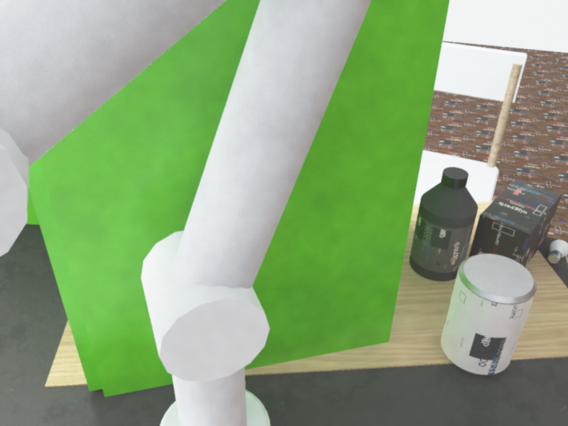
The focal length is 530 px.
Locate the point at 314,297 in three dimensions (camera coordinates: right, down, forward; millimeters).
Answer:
(31, 84, 531)

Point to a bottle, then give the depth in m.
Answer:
[444,227], 0.639 m

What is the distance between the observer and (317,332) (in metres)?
0.560

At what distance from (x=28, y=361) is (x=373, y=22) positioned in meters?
0.487

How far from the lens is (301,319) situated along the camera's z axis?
543mm

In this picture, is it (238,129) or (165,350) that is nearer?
(238,129)

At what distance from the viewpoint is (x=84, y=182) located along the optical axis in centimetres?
40.2

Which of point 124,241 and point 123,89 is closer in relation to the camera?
point 123,89

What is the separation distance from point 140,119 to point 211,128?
52 millimetres

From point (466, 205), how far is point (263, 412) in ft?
1.106

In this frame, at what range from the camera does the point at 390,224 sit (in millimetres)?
502

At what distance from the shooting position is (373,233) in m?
0.503

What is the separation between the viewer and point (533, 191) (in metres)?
0.724

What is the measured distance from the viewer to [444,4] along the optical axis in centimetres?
39.5

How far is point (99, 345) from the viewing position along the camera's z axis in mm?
495

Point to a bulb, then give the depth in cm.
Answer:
[557, 250], 71.1 cm

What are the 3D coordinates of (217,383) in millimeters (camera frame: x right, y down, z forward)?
(-49, 127, 397)

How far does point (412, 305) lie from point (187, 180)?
0.351 meters

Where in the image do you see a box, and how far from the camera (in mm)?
[515, 222], 661 mm

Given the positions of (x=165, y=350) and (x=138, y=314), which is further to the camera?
(x=138, y=314)

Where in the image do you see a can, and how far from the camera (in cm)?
[487, 313], 51.2 cm
